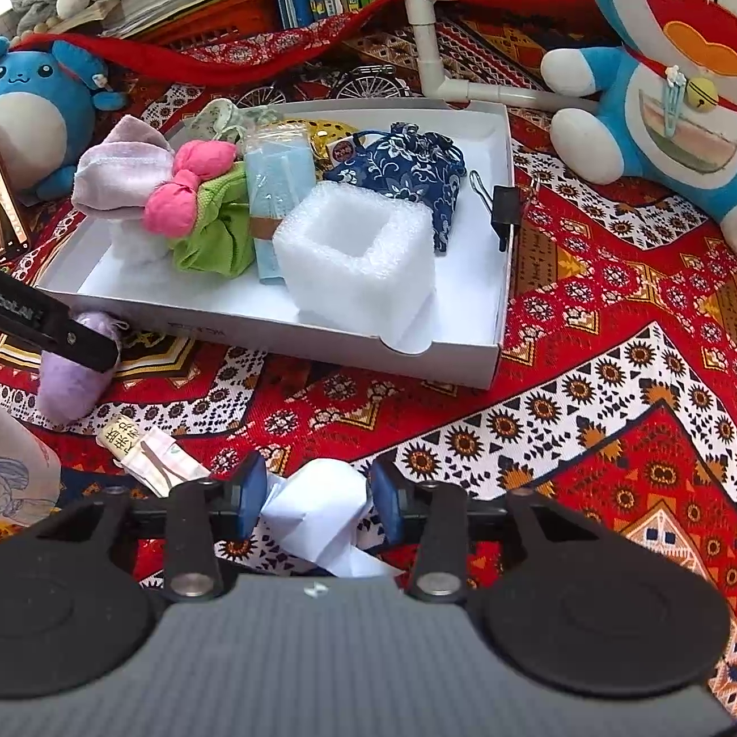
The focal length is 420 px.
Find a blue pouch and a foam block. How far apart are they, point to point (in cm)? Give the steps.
Blue pouch: at (407, 165), depth ≈ 21.4 cm
Foam block: at (356, 255), depth ≈ 16.4 cm
Difference across the image ≈ 7.6 cm
Depth difference = 21.4 − 16.4 = 5.0 cm
Total distance = √(difference across the image² + depth difference²) = √(7.6² + 5.0²) = 9.1 cm
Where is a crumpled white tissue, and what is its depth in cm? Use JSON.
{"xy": [317, 511], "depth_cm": 12.5}
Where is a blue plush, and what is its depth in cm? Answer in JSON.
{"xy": [22, 108], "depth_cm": 31.1}
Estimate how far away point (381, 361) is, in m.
0.184
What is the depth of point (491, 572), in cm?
12.9
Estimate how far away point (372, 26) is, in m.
0.311
